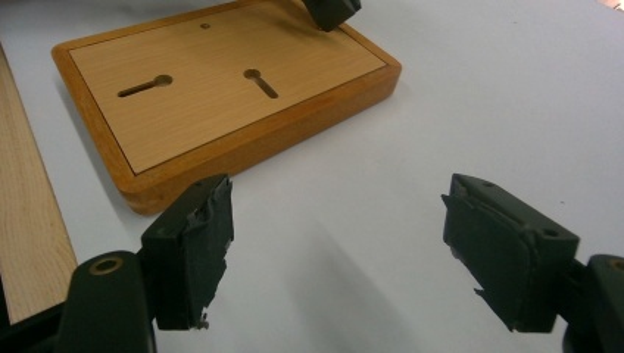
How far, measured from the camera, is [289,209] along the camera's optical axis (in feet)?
0.515

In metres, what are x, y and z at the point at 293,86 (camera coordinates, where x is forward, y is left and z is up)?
(0.178, 0.010, 0.050)

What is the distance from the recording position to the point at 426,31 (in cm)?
27.1

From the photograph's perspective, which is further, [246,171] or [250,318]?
[246,171]

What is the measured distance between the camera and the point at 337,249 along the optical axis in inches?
5.78

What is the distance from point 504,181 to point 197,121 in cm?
16.8

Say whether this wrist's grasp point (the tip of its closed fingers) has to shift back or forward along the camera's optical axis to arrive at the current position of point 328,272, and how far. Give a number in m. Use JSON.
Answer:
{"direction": "forward", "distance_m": 0.028}

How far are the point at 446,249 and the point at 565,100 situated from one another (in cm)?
16.8

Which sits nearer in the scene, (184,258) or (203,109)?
(184,258)

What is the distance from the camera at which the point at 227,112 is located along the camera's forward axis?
16.2 cm

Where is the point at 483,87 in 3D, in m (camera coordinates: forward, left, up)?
(0.230, -0.124, 0.064)

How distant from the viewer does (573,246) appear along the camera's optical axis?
2.49 inches

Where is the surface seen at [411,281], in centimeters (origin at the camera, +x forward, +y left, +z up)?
(14.1, -4.4, -4.7)

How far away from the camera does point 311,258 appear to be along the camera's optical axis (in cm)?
14.3

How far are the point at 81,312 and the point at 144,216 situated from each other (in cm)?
10.3

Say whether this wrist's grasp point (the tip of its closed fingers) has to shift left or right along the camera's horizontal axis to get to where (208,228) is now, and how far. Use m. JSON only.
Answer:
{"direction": "left", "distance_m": 0.034}

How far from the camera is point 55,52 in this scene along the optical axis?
177 mm

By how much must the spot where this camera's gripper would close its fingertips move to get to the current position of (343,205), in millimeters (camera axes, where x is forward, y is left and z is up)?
(49, -7, -8)

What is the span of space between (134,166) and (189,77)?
0.063m

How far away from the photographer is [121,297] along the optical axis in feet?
0.180

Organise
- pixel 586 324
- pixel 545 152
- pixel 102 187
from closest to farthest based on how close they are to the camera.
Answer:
pixel 586 324, pixel 102 187, pixel 545 152

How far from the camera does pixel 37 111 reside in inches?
7.08

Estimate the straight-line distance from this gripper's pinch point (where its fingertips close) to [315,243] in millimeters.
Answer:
43

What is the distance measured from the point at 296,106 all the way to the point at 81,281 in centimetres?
12.9

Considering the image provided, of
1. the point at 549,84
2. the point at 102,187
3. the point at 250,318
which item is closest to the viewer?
the point at 250,318

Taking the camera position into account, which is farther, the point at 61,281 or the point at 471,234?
the point at 61,281

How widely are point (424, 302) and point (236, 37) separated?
0.596ft
